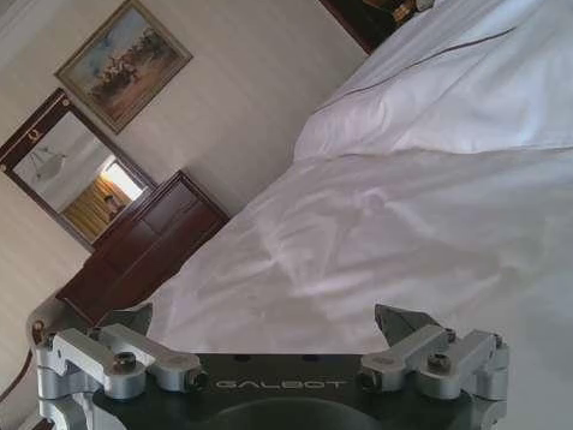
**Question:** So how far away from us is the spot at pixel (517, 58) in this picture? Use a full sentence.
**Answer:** The camera is separated from the spot at pixel (517, 58) by 49.2 centimeters.

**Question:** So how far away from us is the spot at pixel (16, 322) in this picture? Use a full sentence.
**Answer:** The camera is separated from the spot at pixel (16, 322) by 336.2 centimeters.

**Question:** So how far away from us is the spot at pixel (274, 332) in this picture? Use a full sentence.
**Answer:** The camera is separated from the spot at pixel (274, 332) by 59.0 centimeters.

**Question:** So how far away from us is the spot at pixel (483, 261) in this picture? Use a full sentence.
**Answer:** The camera is separated from the spot at pixel (483, 261) by 39.6 centimeters.

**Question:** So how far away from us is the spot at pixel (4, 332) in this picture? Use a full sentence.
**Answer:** The camera is separated from the spot at pixel (4, 332) by 335.5 centimeters.

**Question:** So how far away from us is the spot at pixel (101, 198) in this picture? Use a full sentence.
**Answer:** The camera is separated from the spot at pixel (101, 198) by 333.5 centimeters.

